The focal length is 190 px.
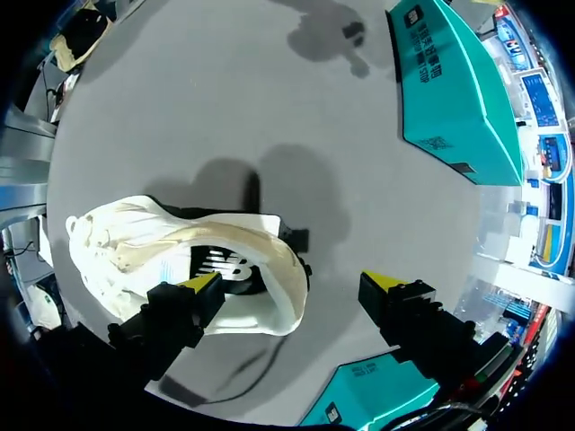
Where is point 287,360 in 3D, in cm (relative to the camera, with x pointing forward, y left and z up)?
(22.7, 0.4, -23.9)

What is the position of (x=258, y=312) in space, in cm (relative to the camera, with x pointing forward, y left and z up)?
(12.2, 2.3, -7.6)

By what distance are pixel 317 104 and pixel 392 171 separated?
13.4 centimetres

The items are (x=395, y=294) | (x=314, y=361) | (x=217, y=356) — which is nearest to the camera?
(x=395, y=294)

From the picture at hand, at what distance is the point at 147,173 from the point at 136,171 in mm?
19

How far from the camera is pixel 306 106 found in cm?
20.4

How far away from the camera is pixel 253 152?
19.8cm

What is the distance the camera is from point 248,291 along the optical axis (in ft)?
0.537

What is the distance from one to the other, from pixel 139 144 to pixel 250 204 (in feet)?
0.526

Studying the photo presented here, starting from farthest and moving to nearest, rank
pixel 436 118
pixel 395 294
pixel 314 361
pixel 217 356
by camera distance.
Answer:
pixel 314 361 → pixel 217 356 → pixel 436 118 → pixel 395 294

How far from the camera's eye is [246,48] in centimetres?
18.2

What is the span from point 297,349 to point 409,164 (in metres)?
0.324

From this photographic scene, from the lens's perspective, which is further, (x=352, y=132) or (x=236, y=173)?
(x=352, y=132)

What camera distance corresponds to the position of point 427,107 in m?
0.179

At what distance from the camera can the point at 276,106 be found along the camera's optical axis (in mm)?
198

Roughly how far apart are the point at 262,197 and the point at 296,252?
0.240 feet

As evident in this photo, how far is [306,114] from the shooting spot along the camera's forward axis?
0.205m

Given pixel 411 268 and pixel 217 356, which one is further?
pixel 411 268

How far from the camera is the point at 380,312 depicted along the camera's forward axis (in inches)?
2.92

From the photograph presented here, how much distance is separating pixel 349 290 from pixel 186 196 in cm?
23.7

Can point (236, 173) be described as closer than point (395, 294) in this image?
No

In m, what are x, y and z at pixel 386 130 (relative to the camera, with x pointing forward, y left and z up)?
(0.228, -0.136, 0.108)

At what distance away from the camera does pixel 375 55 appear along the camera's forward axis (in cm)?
21.7
